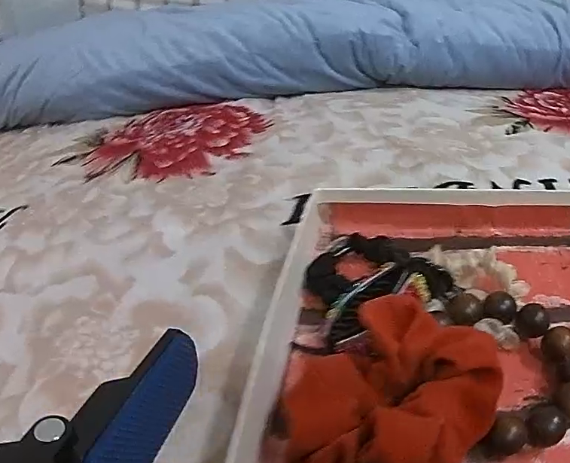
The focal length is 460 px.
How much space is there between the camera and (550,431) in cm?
16.2

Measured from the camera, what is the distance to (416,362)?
17.9 cm

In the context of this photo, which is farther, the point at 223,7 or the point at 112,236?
the point at 223,7

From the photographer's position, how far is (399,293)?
0.229m

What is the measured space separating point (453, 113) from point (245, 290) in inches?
15.92

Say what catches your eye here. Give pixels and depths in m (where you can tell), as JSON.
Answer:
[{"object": "white tray", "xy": [264, 364], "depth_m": 0.208}, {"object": "rolled blue quilt", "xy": [385, 47], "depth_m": 0.644}, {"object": "orange scrunchie", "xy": [400, 412], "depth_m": 0.153}, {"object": "brown wooden bead bracelet", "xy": [543, 371]}]

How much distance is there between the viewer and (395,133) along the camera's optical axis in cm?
51.6

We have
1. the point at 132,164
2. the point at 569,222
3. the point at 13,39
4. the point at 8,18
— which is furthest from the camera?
the point at 8,18

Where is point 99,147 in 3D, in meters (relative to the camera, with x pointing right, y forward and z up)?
(-0.263, 0.605, 0.109)

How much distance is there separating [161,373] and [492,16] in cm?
74.8

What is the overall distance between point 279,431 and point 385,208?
7.42 inches

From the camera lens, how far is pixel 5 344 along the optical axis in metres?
0.277

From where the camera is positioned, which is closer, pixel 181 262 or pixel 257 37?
pixel 181 262

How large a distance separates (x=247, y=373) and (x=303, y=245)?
0.311ft

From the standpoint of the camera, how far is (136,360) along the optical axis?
0.848 ft

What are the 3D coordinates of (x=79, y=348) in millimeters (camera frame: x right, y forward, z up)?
(-133, 269, -74)

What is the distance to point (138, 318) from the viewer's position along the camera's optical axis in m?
0.291

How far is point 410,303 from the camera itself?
0.201 metres
